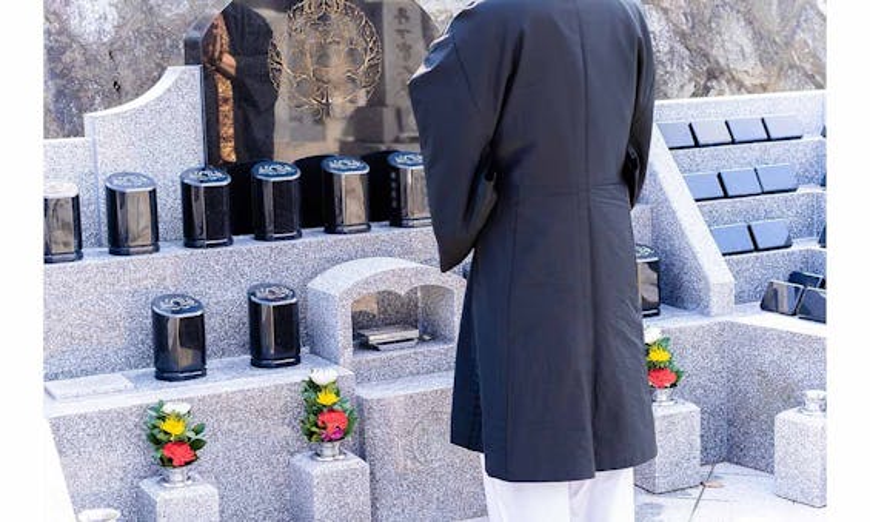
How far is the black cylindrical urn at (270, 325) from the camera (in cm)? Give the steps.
Edges: (273, 283), (276, 367)
Physical size ≈ 35.0 cm
Apparent size = √((276 - 273)² + (367 - 283)²) = 84 px
Focal length ≈ 1340 px
Depth = focal length × physical size / apparent size = 1340 × 35.0 / 84 = 558.3 cm
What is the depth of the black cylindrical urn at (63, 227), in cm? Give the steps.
Edges: (63, 181), (63, 262)
Physical size ≈ 33.0 cm
Apparent size = 262 - 181 = 81 px
Depth = focal length × physical size / apparent size = 1340 × 33.0 / 81 = 545.9 cm
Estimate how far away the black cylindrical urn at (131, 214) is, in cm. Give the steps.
Edges: (129, 171), (133, 255)
Physical size ≈ 35.1 cm
Apparent size = √((133 - 129)² + (255 - 171)²) = 84 px
Depth = focal length × physical size / apparent size = 1340 × 35.1 / 84 = 559.9 cm
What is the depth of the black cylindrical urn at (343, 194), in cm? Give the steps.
Edges: (345, 155), (346, 233)
Physical size ≈ 35.5 cm
Apparent size = √((346 - 345)² + (233 - 155)²) = 78 px
Depth = focal length × physical size / apparent size = 1340 × 35.5 / 78 = 609.9 cm
